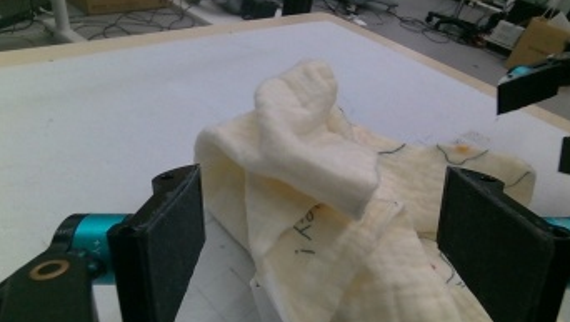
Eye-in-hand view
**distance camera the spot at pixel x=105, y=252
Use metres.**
I'd say 0.074 m.

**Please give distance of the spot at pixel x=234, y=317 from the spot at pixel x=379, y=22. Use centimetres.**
approx 318.0 cm

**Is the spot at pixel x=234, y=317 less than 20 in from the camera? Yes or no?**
Yes.

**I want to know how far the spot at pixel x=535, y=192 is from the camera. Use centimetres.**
Roughly 29.5 cm from the viewpoint.

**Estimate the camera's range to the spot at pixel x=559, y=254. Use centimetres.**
Roughly 6.2 cm.

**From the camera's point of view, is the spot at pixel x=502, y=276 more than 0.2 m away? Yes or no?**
No.

